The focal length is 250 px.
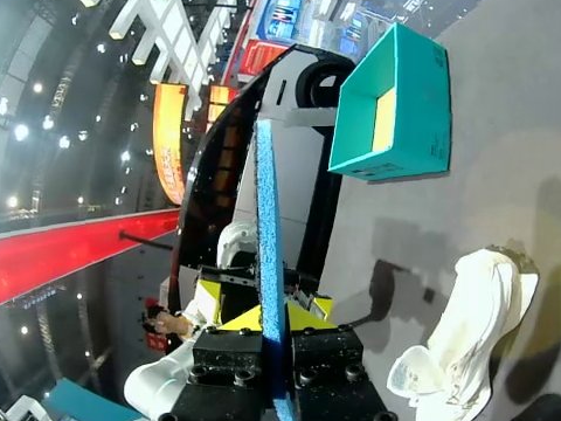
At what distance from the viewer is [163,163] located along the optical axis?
5983mm

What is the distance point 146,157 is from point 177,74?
2594mm

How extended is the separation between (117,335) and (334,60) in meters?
8.205

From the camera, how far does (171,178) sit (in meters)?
6.097

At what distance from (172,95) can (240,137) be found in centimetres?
457.9

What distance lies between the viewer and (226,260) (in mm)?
353

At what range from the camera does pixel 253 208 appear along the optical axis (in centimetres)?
260.1

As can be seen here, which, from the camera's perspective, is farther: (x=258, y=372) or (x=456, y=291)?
(x=456, y=291)

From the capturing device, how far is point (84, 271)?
4.619m

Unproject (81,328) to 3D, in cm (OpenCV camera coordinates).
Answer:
(-528.1, 309.3, 442.0)

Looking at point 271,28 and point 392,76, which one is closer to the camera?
point 392,76

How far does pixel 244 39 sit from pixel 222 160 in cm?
572.8

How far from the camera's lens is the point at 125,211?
5.974m

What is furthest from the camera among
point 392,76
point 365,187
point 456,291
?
point 365,187

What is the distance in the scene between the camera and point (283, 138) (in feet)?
8.630

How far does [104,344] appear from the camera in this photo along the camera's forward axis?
5166mm

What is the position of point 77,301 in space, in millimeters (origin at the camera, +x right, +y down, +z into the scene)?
(-5099, 2256, 4370)

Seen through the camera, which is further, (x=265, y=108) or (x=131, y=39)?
(x=131, y=39)

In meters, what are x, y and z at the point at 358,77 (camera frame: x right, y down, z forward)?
(0.228, -0.390, 0.629)

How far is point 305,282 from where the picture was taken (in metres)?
0.281

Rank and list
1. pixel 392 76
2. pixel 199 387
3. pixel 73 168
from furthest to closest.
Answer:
1. pixel 73 168
2. pixel 392 76
3. pixel 199 387

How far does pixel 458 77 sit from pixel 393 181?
0.320 m

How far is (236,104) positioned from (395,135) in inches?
99.37
